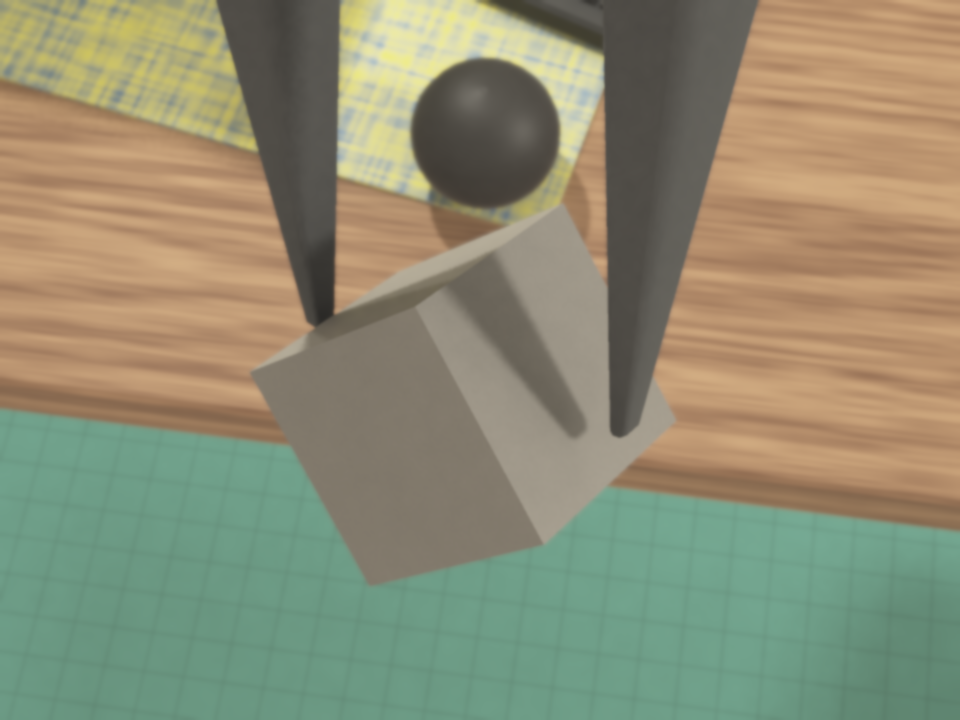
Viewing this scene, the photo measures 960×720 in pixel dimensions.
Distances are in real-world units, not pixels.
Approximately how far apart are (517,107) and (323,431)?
0.323 m

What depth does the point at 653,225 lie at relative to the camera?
0.311 meters

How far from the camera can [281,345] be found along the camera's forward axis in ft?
2.241

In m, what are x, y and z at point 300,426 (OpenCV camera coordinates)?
(-0.036, 0.013, 0.362)

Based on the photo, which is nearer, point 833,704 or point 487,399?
point 487,399

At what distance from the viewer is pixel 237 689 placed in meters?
1.404

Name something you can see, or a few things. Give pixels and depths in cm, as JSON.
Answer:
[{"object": "cube", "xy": [461, 402], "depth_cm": 33.3}]

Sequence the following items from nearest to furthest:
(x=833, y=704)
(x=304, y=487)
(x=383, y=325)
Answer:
1. (x=383, y=325)
2. (x=833, y=704)
3. (x=304, y=487)

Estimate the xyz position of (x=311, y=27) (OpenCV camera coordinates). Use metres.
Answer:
(-0.032, -0.063, 0.347)

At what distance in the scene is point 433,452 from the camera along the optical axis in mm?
343

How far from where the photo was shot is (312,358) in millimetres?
351

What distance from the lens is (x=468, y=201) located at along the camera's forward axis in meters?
0.676

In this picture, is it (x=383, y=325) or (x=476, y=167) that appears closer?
(x=383, y=325)

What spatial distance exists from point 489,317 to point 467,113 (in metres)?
0.327

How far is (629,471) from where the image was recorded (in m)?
0.666

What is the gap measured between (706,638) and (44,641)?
1.689ft

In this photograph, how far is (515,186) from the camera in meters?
0.670

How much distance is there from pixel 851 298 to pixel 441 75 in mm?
174
